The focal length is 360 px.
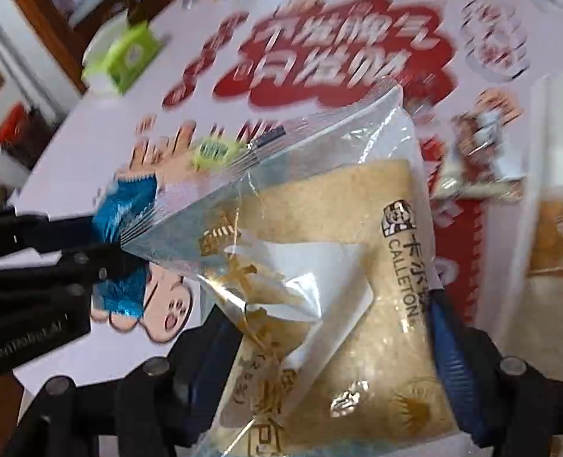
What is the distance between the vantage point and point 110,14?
4.253ft

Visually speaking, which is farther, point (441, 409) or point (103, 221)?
point (103, 221)

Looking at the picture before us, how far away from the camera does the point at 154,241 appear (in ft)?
0.442

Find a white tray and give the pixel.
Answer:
[543, 148]

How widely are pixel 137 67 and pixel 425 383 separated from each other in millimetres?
674

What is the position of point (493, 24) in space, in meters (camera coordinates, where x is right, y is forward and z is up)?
(0.294, 0.384, 0.290)

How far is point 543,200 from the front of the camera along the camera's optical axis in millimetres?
218

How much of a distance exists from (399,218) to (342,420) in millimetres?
66

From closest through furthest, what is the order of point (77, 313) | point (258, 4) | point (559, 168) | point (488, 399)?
point (488, 399)
point (77, 313)
point (559, 168)
point (258, 4)

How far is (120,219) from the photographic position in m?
0.172

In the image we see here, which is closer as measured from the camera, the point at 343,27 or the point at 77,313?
the point at 77,313

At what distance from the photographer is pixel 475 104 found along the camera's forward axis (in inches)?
12.95

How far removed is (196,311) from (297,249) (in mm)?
238

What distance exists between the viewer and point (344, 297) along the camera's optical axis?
104 millimetres

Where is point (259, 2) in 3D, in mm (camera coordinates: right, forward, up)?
(-56, 598, 433)

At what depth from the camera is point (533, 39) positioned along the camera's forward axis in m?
0.349

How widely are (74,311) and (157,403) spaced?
0.215ft

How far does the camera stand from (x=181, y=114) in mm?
476
